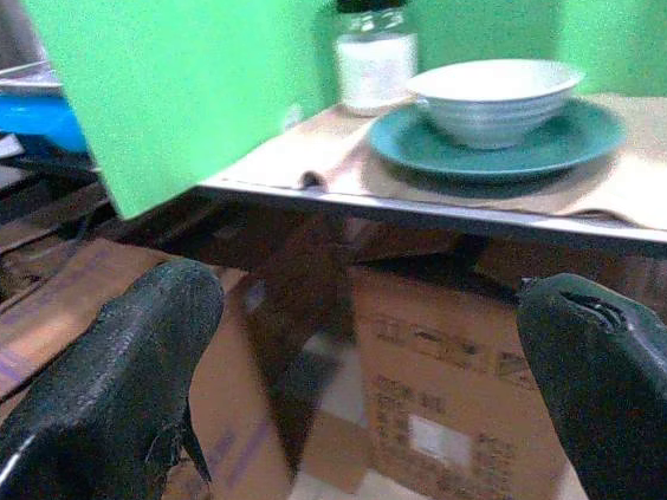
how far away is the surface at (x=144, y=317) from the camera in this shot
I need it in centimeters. roughly 7.3 cm
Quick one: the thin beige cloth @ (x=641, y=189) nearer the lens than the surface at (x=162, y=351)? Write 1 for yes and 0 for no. 0
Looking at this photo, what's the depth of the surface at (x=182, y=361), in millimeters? roughly 82 mm
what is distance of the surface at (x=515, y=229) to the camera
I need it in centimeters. roughly 35.8 cm
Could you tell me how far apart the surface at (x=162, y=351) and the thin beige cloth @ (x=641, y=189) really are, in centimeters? roughly 39.8 cm
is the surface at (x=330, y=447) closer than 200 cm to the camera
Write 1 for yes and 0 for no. 1
